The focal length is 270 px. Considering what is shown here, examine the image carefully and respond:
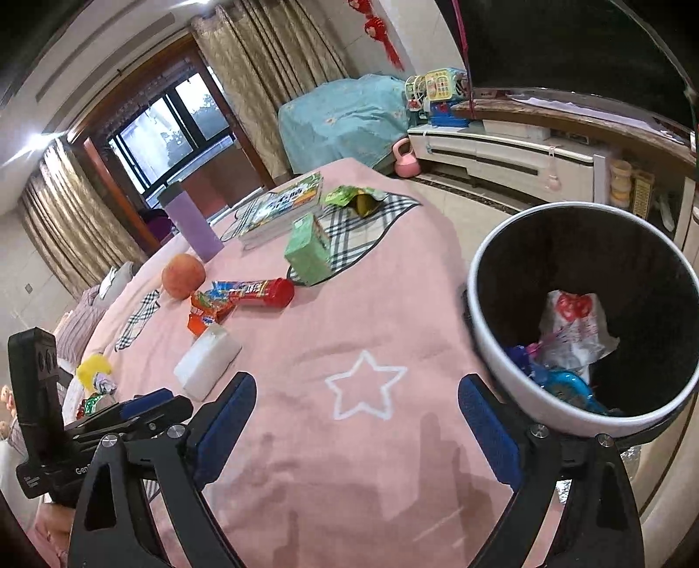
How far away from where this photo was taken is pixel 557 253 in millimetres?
209

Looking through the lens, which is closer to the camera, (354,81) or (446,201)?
(446,201)

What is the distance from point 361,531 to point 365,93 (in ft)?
6.382

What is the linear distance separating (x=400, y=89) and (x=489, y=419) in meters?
1.823

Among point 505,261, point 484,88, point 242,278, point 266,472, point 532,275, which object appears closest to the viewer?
point 266,472

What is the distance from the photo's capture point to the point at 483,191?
1.172 m

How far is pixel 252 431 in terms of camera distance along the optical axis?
0.612 ft

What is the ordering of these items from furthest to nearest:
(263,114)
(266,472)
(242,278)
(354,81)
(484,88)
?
(263,114)
(354,81)
(484,88)
(242,278)
(266,472)

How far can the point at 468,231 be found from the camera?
1.029 metres

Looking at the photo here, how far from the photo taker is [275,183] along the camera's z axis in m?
2.256

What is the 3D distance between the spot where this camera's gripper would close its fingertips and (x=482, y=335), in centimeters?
7.4

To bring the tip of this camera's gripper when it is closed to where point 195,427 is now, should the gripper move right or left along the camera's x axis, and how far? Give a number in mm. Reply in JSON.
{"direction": "left", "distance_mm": 53}

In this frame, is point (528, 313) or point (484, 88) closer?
point (528, 313)

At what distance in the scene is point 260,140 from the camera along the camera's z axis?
1.965 metres

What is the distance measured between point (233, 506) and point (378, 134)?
1748 millimetres

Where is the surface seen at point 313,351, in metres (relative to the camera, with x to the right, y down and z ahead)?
(-0.036, 0.043, 0.224)

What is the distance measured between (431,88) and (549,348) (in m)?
1.524

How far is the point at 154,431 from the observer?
130mm

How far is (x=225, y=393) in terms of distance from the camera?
0.091 metres

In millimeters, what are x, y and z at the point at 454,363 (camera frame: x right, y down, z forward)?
(62, 39, 156)

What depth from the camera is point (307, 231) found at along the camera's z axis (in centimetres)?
28.7

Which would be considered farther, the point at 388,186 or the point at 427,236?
the point at 388,186

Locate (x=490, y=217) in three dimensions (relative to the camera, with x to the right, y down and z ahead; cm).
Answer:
(58.5, -35.7, 102.2)

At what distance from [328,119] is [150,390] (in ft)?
5.870

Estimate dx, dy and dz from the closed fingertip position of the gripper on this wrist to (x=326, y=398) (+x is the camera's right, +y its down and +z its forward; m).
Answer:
(-0.022, 0.034, 0.056)

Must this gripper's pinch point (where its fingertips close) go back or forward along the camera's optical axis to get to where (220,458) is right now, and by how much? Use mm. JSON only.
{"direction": "back", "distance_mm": 58}

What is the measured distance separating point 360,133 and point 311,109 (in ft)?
1.901
